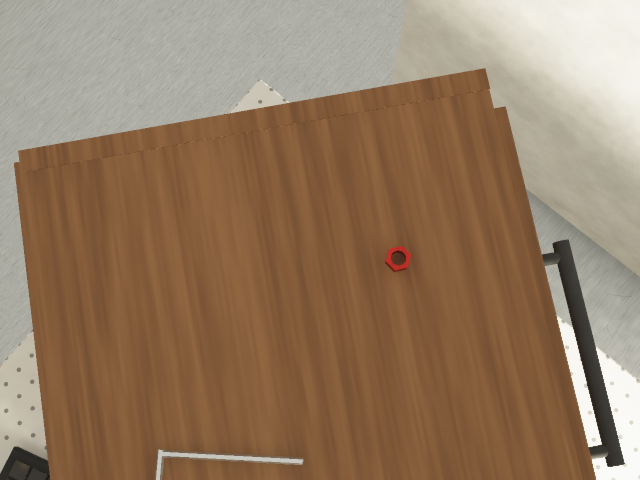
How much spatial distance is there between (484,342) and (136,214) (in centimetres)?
21.3

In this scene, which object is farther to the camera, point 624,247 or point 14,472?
point 624,247

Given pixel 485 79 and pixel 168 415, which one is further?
pixel 485 79

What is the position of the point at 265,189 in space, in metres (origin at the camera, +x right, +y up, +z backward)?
(-0.032, 0.030, -0.498)

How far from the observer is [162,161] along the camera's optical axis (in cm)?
50.2

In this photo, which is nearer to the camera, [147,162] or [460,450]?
[460,450]

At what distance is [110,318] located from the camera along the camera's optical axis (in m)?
0.48

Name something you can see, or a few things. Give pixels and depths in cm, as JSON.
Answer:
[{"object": "hex key", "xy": [220, 457], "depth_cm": 46.3}]

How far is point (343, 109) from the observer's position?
0.51 metres

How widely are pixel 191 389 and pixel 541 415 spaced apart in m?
0.19

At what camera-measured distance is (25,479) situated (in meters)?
0.84

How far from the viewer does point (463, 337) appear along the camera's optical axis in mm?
480

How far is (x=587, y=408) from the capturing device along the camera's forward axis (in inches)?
34.01

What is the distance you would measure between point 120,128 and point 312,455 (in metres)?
1.22

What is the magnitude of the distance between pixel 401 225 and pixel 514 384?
10.9cm

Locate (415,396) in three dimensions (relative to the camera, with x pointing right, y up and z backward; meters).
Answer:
(0.053, -0.087, -0.473)

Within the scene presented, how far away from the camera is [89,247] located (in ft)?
1.61

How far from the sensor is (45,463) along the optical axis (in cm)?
84.2
